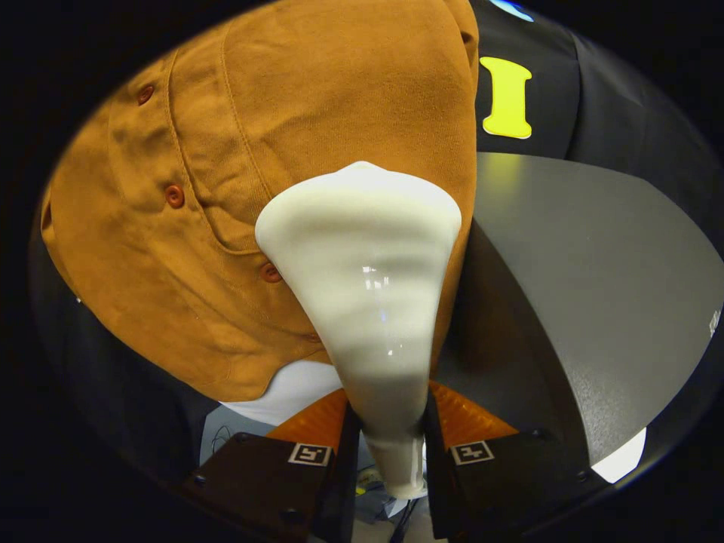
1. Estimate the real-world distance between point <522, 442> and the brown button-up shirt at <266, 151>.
roughly 0.174 metres
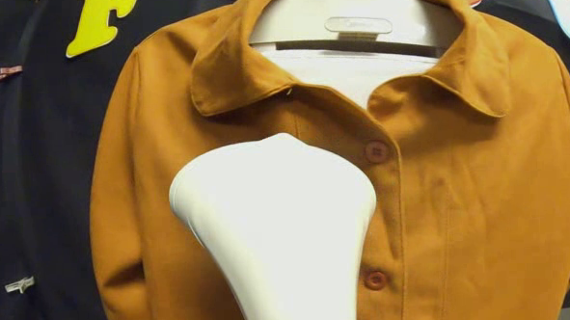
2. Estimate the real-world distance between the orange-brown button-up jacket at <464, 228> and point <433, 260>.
roughly 0.034 metres
